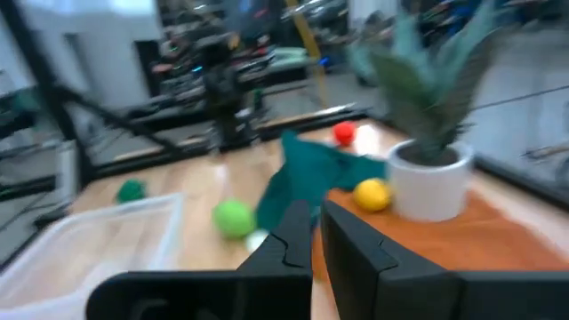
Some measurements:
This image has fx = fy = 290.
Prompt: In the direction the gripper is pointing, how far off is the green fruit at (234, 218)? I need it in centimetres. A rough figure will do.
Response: ~23 cm

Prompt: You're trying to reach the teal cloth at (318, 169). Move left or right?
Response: right

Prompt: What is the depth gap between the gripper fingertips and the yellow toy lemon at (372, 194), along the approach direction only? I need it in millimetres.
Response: ~249 mm

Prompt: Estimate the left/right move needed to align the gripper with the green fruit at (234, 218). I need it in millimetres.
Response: 75 mm to the left

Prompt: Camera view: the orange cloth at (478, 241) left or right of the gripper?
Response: right

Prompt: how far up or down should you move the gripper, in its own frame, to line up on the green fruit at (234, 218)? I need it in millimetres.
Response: 147 mm down

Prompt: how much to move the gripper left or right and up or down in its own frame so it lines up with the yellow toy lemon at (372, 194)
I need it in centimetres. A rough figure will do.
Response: 11 cm to the right, 12 cm down

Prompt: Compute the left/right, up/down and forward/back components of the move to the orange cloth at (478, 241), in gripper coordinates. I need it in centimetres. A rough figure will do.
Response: 21 cm to the right, 14 cm down, 17 cm forward

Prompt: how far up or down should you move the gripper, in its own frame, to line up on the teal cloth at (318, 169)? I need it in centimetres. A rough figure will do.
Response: 13 cm down

